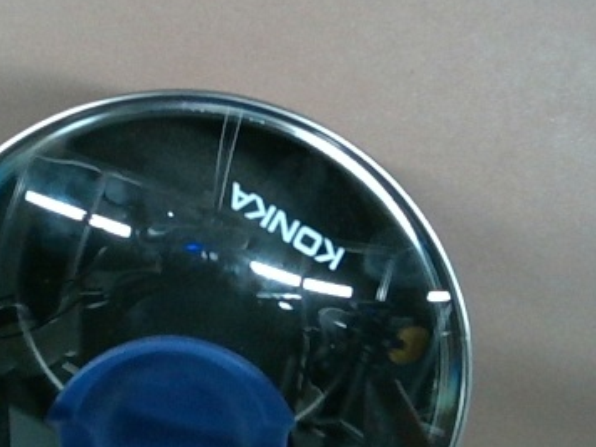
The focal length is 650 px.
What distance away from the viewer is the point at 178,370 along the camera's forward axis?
0.147 metres

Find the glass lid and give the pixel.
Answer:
[183, 320]

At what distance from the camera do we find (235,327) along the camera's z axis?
181mm

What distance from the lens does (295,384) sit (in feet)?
0.612

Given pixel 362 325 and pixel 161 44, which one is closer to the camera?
pixel 362 325

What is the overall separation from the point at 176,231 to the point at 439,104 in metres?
0.139

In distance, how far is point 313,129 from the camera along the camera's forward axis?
0.574ft

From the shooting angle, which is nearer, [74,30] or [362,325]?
[362,325]

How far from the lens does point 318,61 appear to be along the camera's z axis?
25.9 centimetres

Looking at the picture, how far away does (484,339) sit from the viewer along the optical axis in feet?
0.957

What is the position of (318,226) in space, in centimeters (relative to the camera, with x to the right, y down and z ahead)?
(0.5, 0.1, 17.9)

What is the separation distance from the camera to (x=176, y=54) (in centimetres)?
25.2

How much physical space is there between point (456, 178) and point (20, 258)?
175mm

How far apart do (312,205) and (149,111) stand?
0.051 m

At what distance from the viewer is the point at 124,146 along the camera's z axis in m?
0.174

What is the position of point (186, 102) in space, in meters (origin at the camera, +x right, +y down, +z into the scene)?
(-0.030, -0.033, 0.171)

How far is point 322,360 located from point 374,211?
1.74 inches

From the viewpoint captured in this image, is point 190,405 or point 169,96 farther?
point 169,96
